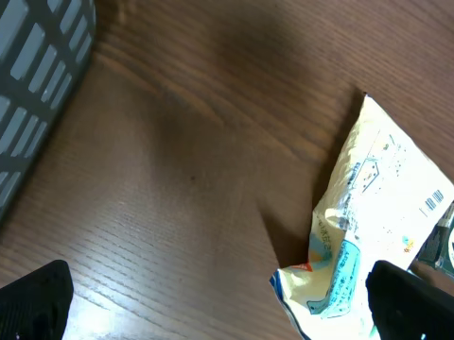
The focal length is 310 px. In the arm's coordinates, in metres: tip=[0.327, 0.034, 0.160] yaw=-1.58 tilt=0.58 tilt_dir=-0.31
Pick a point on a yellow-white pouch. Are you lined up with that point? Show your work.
Yellow-white pouch: at (390, 195)
Going straight down, the gripper lands at: (176, 227)
Offset right in the image ≈ 0.169 m
Offset up in the image ≈ 0.031 m
Image right, in the arm's axes = (cos(yaw), sin(yaw)) = (cos(-1.58), sin(-1.58)) = (-0.009, -1.000)
Image up, in the arm's axes = (-sin(yaw), cos(yaw)) = (1.000, -0.009)
Move = offset right * image right + offset up * image up = 0.169 * (-0.009, -1.000) + 0.031 * (1.000, -0.009) = (0.029, -0.169) m
Goal = tip + move = (0.327, 0.034) + (0.029, -0.169) = (0.356, -0.135) m
Length of the move = sqrt(0.029^2 + (-0.169)^2) = 0.171 m
Lined up (within 0.02 m)? 0.171 >= 0.02, so no
